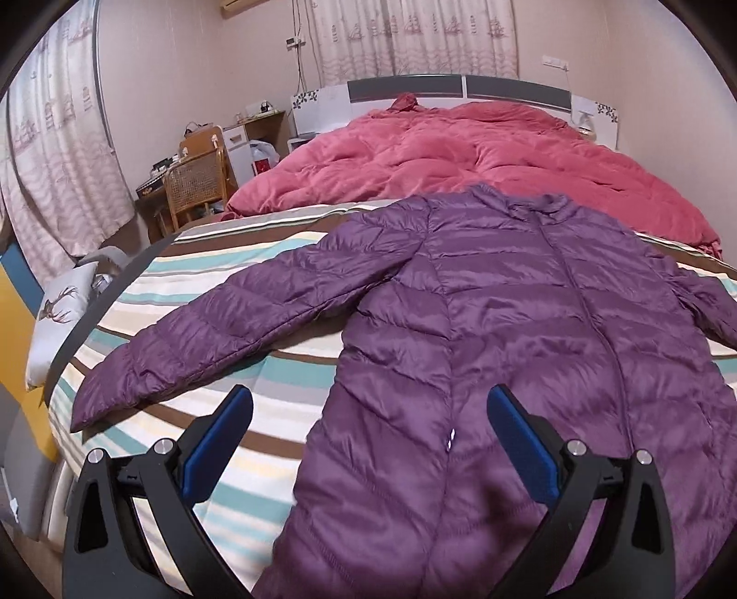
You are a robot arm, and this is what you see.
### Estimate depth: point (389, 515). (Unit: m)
roughly 0.113 m

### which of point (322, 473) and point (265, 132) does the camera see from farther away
point (265, 132)

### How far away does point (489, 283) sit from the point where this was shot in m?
roughly 0.247 m

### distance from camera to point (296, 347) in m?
roughly 0.255 m

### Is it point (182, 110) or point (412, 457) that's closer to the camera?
point (412, 457)

